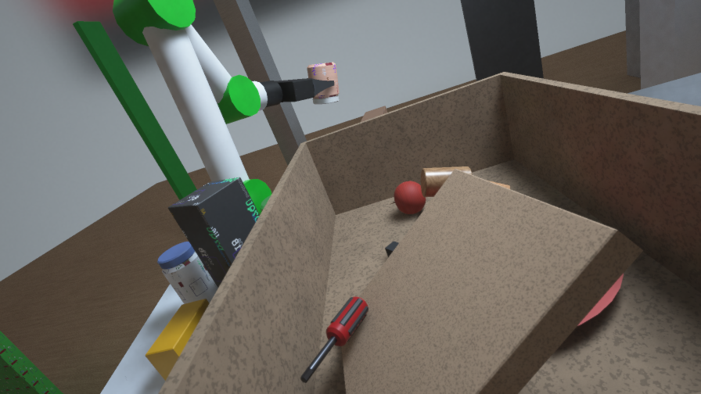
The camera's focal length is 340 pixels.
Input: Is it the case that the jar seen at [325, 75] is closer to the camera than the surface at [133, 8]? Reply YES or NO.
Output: NO.
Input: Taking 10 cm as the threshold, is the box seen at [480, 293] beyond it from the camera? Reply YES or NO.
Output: YES.
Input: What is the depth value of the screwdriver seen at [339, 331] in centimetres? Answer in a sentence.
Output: The estimated depth of the screwdriver seen at [339, 331] from the camera is 31.8 cm.
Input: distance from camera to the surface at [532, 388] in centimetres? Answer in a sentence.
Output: The photo places the surface at [532, 388] at a depth of 28.7 cm.
